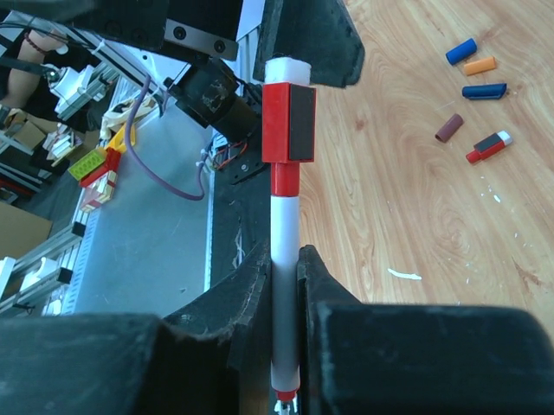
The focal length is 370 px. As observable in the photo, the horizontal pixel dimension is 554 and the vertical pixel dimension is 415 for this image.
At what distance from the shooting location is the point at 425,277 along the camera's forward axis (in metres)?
0.32

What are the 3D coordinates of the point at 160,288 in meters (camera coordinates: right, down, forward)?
(-0.170, 0.119, 0.560)

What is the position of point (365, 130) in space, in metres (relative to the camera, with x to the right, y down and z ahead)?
(0.111, -0.096, 0.453)

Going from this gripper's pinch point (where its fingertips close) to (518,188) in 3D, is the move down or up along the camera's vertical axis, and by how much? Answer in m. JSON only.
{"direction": "up", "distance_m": 0.033}

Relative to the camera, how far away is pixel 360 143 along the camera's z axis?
44.9 cm

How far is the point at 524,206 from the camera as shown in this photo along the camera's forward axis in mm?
298

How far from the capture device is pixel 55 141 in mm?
3449

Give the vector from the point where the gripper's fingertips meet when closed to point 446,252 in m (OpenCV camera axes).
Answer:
(0.147, 0.024, 0.173)

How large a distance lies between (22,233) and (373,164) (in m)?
3.69

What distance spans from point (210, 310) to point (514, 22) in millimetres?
472

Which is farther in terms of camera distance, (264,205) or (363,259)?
(264,205)

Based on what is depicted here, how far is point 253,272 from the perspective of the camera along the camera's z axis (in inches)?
4.21

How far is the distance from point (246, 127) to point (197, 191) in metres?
0.14

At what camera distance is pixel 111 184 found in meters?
0.84

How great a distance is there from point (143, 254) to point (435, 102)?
0.50 m

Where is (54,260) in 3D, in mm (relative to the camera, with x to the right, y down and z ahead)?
(-490, 118, 853)

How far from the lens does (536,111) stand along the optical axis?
0.33 m

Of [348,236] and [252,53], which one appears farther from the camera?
[252,53]

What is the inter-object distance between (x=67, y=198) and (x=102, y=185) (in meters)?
3.15

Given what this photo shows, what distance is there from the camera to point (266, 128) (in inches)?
4.37

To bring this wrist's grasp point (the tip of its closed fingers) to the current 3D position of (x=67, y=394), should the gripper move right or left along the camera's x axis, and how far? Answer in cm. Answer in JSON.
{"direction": "left", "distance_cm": 2.1}

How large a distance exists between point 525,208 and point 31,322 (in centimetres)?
34.9

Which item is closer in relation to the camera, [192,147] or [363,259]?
[363,259]

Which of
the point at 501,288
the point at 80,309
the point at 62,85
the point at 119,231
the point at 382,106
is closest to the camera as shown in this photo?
the point at 501,288

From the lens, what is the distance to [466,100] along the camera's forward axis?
38.1 cm

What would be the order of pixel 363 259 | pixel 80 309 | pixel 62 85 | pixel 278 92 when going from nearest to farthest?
1. pixel 278 92
2. pixel 363 259
3. pixel 80 309
4. pixel 62 85

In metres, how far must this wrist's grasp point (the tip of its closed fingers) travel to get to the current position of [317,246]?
0.27
